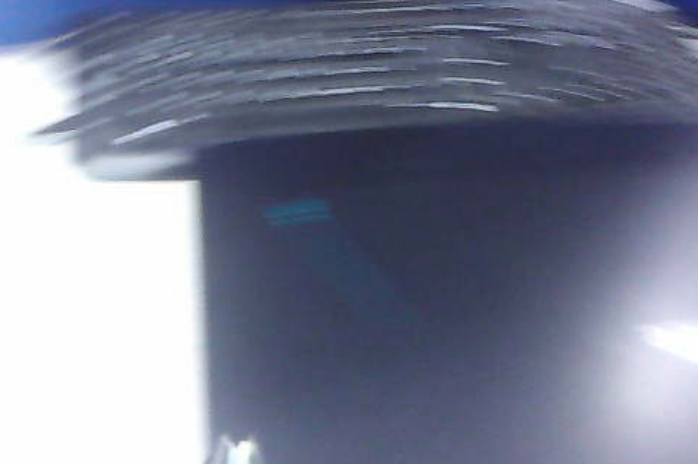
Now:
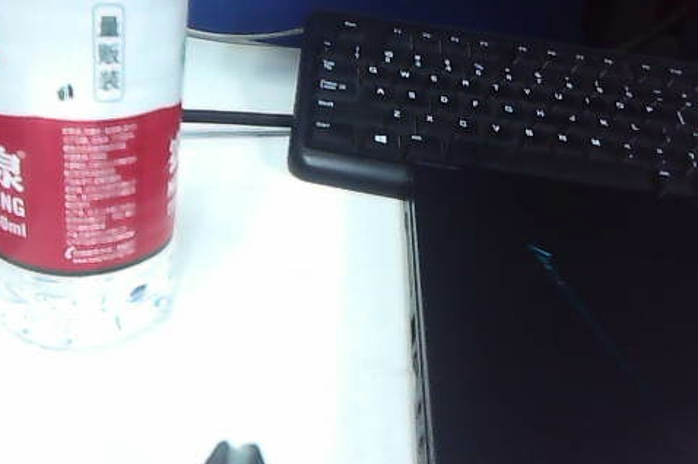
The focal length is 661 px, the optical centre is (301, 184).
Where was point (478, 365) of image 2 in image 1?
[238, 327]
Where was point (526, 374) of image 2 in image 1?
[285, 323]
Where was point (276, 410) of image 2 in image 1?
[48, 425]
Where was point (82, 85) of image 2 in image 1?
out of view
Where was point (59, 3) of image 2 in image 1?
out of view
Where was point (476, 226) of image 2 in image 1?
[247, 192]
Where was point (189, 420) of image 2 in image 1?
out of view
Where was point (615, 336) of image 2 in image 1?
[373, 267]
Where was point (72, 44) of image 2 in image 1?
out of view
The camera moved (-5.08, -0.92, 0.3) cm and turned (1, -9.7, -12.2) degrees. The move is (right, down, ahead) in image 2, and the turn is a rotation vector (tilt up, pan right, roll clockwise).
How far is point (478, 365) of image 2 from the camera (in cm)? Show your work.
In image 1: (238, 327)
Lens distortion: small
Corrected for the turn = (238, 327) rotated by (-1, 9.7, 12.2) degrees = (319, 334)
Shift in x = 319 − 478 = -159 px
Pixels from centre = 319 − 301 = 18 px
Depth = (focal length × move right − pixels from centre × move ahead) ÷ shift = (661 × (-5.08) − 18 × 0.3) ÷ (-159) = (-3357.88 − 5.4) ÷ (-159) = -3363.28 ÷ (-159) = 21.2 cm
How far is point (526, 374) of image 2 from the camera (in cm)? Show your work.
In image 1: (285, 323)
Lens distortion: small
Corrected for the turn = (285, 323) rotated by (-1, 9.7, 12.2) degrees = (366, 341)
Shift in x = 366 − 526 = -160 px
Pixels from centre = 366 − 301 = 65 px
Depth = (focal length × move right − pixels from centre × move ahead) ÷ shift = (661 × (-5.08) − 65 × 0.3) ÷ (-160) = (-3357.88 − 19.5) ÷ (-160) = -3377.38 ÷ (-160) = 21.1 cm
